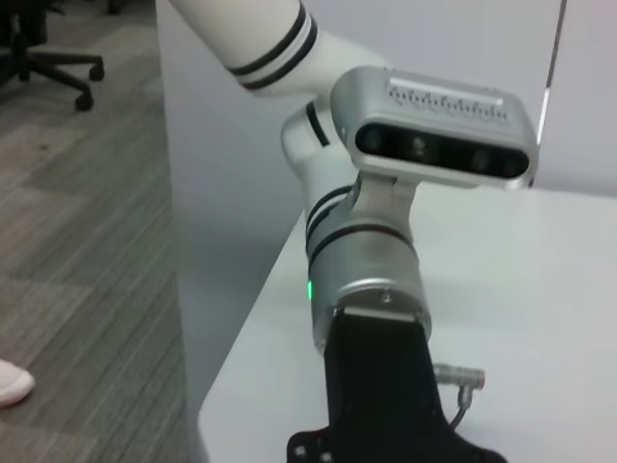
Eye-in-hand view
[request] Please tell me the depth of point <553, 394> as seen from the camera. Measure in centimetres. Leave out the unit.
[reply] 49.7
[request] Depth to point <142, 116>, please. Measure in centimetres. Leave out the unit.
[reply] 300.2
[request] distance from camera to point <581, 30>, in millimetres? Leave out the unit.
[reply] 697
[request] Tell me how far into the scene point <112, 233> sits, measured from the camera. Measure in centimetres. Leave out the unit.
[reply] 220.0
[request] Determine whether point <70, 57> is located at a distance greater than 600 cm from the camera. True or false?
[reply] False
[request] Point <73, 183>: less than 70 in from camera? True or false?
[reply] False
